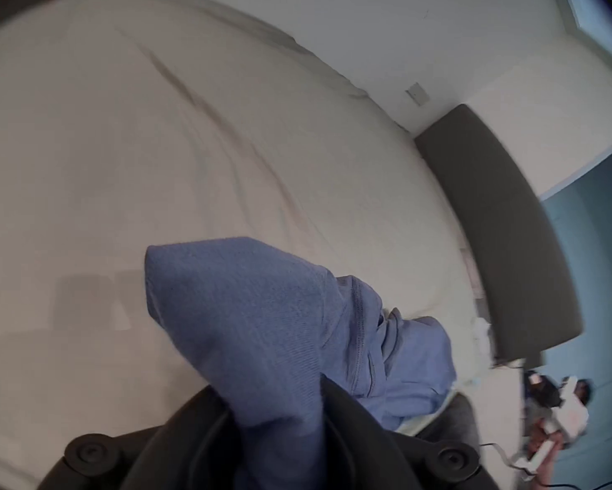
quick check: point 182,188 or point 245,192 closer to cam?
Point 182,188
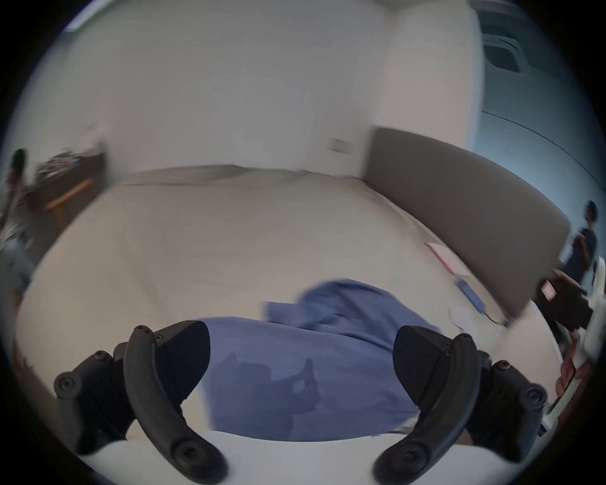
quick check: point 317,186 or point 452,253 closer to cam?
Point 452,253
